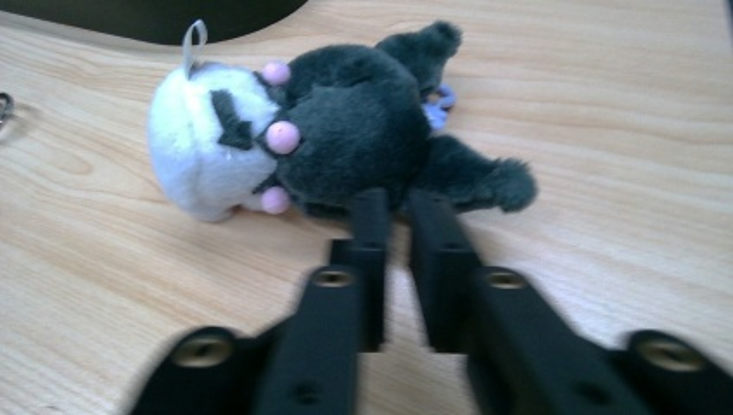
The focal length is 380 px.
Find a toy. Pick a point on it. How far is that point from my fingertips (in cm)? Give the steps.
Where the fingertips would meet: at (395, 229), depth ~ 11.2 cm
Toy: at (313, 134), depth ~ 12.4 cm
Forward = object depth - fingertip depth = 12.4 - 11.2 = 1.2 cm
Right of the fingertips ~ -2.6 cm
Down from the fingertips ~ -3.1 cm
Distance = sqrt(forward**2 + right**2 + down**2) = sqrt(1.2**2 + (-2.6)**2 + (-3.1)**2) = 4.2 cm
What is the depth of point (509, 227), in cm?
14.5
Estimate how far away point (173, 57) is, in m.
0.224
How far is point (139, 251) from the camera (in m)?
0.150
